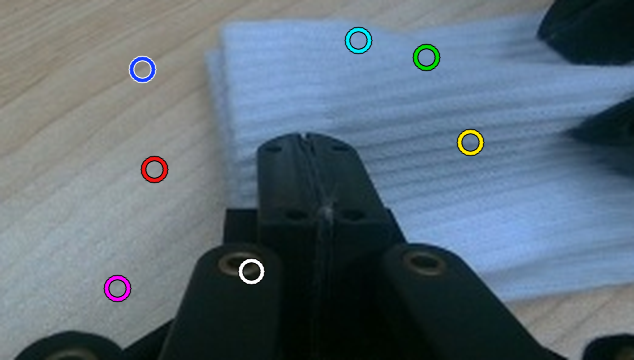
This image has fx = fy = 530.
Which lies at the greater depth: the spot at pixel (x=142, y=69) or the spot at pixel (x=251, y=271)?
Looking at the spot at pixel (x=142, y=69) and the spot at pixel (x=251, y=271), the one further back is the spot at pixel (x=142, y=69).
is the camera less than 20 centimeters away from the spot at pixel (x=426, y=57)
yes
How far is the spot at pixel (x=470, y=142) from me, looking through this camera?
The spot at pixel (x=470, y=142) is at a depth of 11.9 centimeters.
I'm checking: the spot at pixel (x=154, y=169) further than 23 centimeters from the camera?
no
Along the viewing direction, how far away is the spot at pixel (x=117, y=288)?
Measured from the camera, the spot at pixel (x=117, y=288) is 11.4 centimeters away.
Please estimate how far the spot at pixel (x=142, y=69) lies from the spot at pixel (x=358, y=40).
The spot at pixel (x=142, y=69) and the spot at pixel (x=358, y=40) sit about 5.9 centimeters from each other.
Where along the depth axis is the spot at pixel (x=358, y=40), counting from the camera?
The camera is separated from the spot at pixel (x=358, y=40) by 11.7 centimeters.
